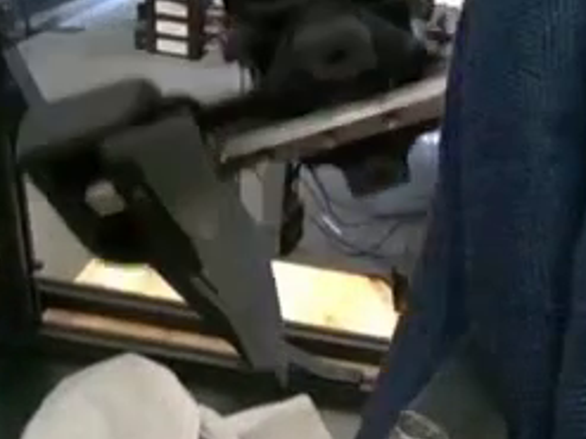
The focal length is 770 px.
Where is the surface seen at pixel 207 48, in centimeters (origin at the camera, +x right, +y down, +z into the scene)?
(-17.4, -37.2, 175.8)

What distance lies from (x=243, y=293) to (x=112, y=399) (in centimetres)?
40.7

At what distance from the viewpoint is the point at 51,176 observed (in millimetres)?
233

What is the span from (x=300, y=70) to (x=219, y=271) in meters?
0.064

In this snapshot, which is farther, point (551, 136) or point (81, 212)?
point (81, 212)

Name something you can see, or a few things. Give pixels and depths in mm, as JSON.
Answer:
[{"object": "towel", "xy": [584, 160], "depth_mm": 76}]

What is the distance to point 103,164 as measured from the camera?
22.4 cm

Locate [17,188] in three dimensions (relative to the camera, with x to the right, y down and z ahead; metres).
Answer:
(-0.199, -0.023, 0.630)

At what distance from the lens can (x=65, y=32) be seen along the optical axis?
373.8 cm

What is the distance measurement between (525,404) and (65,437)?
0.528m

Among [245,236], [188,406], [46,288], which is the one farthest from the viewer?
[46,288]

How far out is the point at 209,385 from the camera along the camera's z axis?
661mm

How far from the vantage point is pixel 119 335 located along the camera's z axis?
2.285 feet

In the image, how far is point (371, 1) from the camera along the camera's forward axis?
22.5 cm

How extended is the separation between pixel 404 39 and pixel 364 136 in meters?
0.032

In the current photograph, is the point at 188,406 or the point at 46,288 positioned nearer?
the point at 188,406

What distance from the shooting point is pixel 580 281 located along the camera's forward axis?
0.239ft

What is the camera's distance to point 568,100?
0.250 ft
